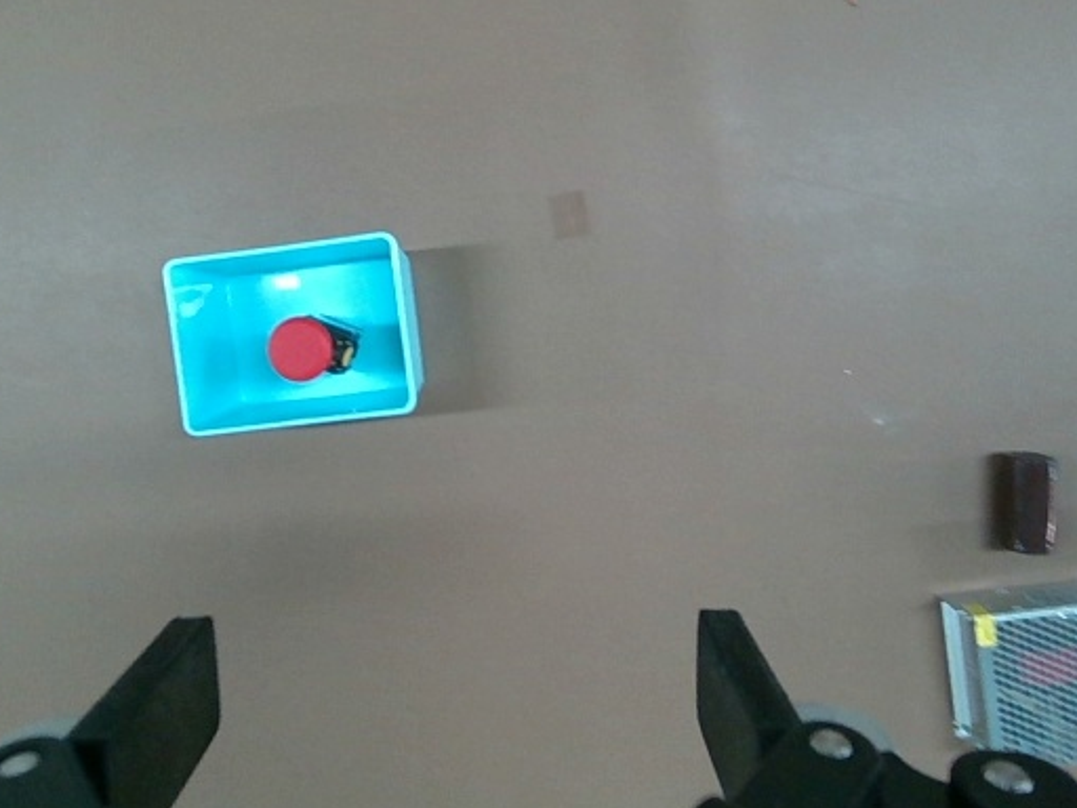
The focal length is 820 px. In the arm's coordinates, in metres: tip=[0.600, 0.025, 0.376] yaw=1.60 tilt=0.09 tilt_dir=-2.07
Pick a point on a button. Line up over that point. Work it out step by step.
Button: at (299, 350)
Spot straight below the gripper: (544, 391)
Offset right in the image ≈ -0.137 m
Offset up in the image ≈ 0.037 m
Image right, in the arm's axes = (cos(yaw), sin(yaw)) = (cos(1.60), sin(1.60)) = (-0.029, 1.000)
Image up, in the arm's axes = (-sin(yaw), cos(yaw)) = (-1.000, -0.029)
Move = offset right × image right + offset up × image up = -0.137 × (-0.029, 1.000) + 0.037 × (-1.000, -0.029) = (-0.033, -0.138) m
Goal = tip + move = (0.600, 0.025) + (-0.033, -0.138) = (0.567, -0.113) m
Distance to move = √((-0.033)² + (-0.138)²) = 0.142 m
Already lined up (within 0.02 m)? 0.142 ≥ 0.02, so no
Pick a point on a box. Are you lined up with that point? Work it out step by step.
Box: at (209, 367)
Spot straight below the gripper: (544, 391)
Offset right in the image ≈ -0.216 m
Offset up in the image ≈ 0.023 m
Image right, in the arm's axes = (cos(yaw), sin(yaw)) = (cos(1.60), sin(1.60)) = (-0.029, 1.000)
Image up, in the arm's axes = (-sin(yaw), cos(yaw)) = (-1.000, -0.029)
Move = offset right × image right + offset up × image up = -0.216 × (-0.029, 1.000) + 0.023 × (-1.000, -0.029) = (-0.017, -0.217) m
Goal = tip + move = (0.600, 0.025) + (-0.017, -0.217) = (0.583, -0.192) m
Distance to move = √((-0.017)² + (-0.217)²) = 0.218 m
Lined up (within 0.02 m)? 0.218 ≥ 0.02, so no
